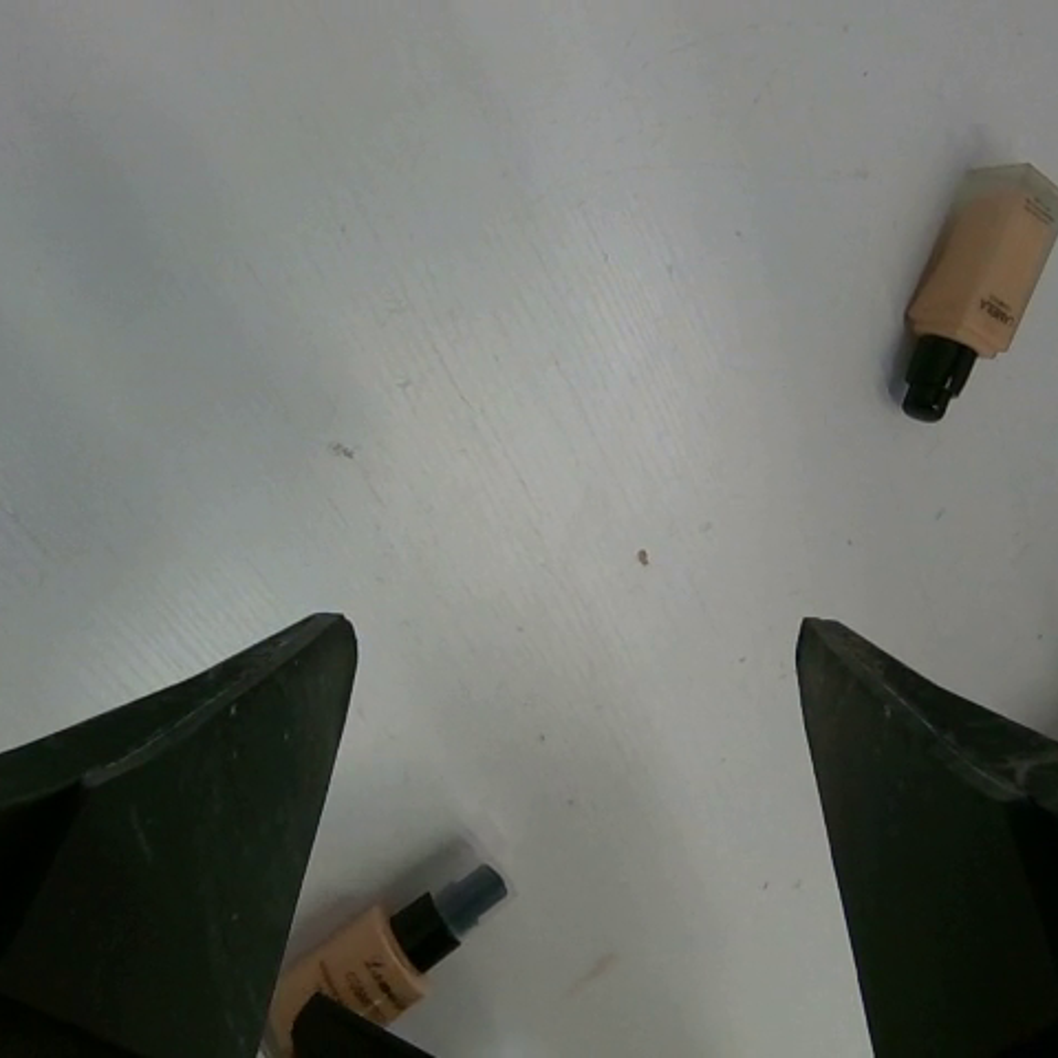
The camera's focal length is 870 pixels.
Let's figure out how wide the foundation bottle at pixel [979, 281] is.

4.3 cm.

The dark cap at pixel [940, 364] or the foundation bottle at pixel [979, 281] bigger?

The foundation bottle.

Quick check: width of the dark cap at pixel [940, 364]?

2.2 cm.

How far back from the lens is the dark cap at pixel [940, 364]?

34.4 cm.

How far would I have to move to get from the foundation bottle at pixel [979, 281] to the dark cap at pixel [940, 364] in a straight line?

3.4 cm.

